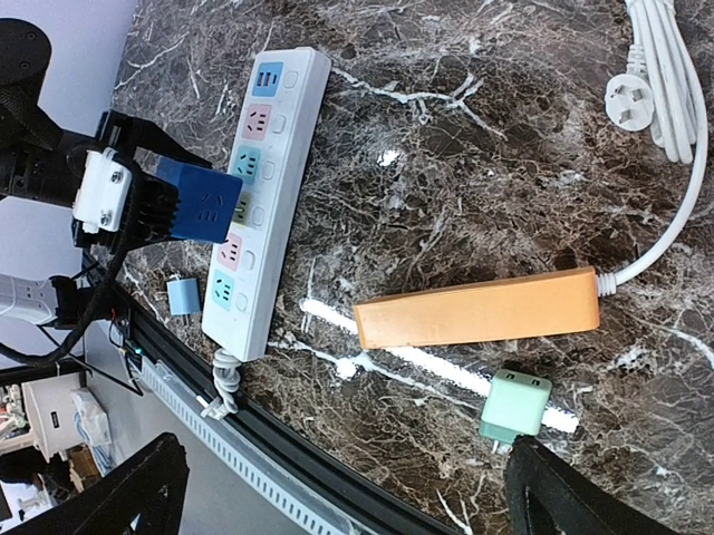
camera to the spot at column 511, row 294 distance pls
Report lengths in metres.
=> 0.197 m.
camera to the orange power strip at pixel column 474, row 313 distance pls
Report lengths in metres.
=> 0.210 m.
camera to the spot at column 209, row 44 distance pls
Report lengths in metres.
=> 0.422 m.
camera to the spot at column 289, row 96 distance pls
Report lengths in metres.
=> 0.305 m.
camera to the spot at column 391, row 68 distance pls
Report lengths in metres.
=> 0.282 m.
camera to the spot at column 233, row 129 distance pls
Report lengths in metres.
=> 0.394 m.
